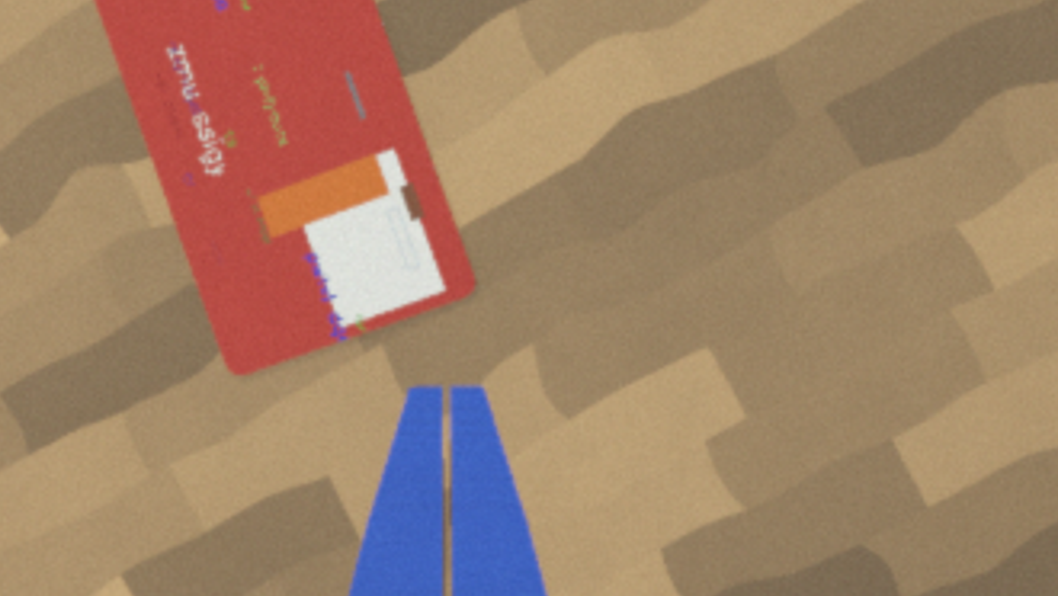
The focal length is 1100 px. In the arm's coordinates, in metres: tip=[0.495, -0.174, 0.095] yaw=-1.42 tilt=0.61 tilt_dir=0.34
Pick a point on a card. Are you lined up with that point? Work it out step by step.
Card: at (283, 136)
Going straight down, the gripper lands at: (520, 285)
Error right in the image ≈ -0.047 m
Error up in the image ≈ 0.029 m
Image right, in the arm's axes = (cos(yaw), sin(yaw)) = (cos(-1.42), sin(-1.42)) = (0.150, -0.989)
Image up, in the arm's axes = (-sin(yaw), cos(yaw)) = (0.989, 0.150)
Move = error right × image right + error up × image up = -0.047 × (0.150, -0.989) + 0.029 × (0.989, 0.150) = (0.022, 0.051) m
Goal = tip + move = (0.495, -0.174) + (0.022, 0.051) = (0.517, -0.123) m
Distance to move = √(0.022² + 0.051²) = 0.056 m
Lined up (within 0.02 m)? 0.056 ≥ 0.02, so no
